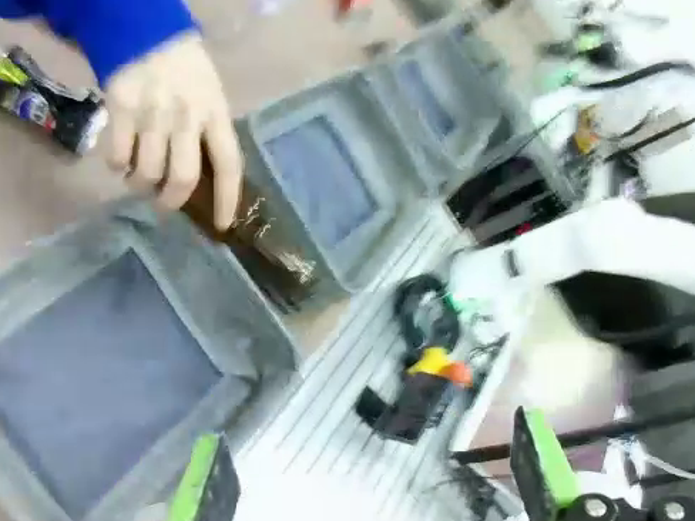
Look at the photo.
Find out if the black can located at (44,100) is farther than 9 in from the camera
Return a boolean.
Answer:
true
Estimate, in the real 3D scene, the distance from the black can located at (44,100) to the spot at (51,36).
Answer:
In the real scene, the black can located at (44,100) and the spot at (51,36) are separated by 5.1 in, point to point.
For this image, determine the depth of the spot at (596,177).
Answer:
The spot at (596,177) lies at roughly 87.7 in from the camera.
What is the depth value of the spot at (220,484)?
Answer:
The distance between the lens and the spot at (220,484) is 4.8 in.
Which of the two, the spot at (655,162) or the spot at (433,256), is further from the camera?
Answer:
Comparing the spot at (433,256) and the spot at (655,162), the more distant object is the spot at (655,162).
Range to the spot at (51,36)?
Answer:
From the viewpoint of this photo, the spot at (51,36) is 18.4 in away.
